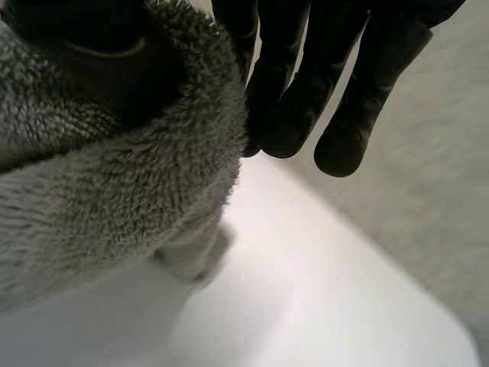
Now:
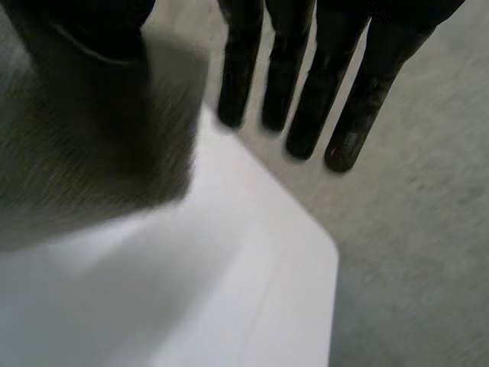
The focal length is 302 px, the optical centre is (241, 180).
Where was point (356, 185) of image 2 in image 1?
[481, 259]
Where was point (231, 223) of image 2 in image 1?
[360, 298]
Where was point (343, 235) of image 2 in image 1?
[474, 317]
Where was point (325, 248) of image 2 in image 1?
[456, 331]
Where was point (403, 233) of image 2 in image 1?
out of view
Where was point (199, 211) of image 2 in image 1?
[331, 285]
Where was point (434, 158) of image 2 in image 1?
out of view
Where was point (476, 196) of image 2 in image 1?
out of view
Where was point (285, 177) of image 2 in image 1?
[395, 252]
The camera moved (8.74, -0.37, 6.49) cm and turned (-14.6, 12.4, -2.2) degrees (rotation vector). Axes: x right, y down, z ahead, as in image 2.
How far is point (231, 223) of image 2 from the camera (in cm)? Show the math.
Match in image 1: (360, 298)
Lens distortion: small
With the camera's turn undone = (360, 298) rotated by (14.6, -12.4, 2.2) degrees = (282, 214)
Shift in x = 282 - 231 = 51 px
Pixels from centre = 282 - 241 = 41 px
Depth = (focal length × move right - pixels from centre × move ahead) / shift = (302 × 8.74 - 41 × 6.49) / 51 = (2639.48 - 266.09) / 51 = 2373.39 / 51 = 46.5 cm
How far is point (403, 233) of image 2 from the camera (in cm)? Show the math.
Match in image 1: out of view, so can't triangulate
Estimated depth ≈ 62.3 cm
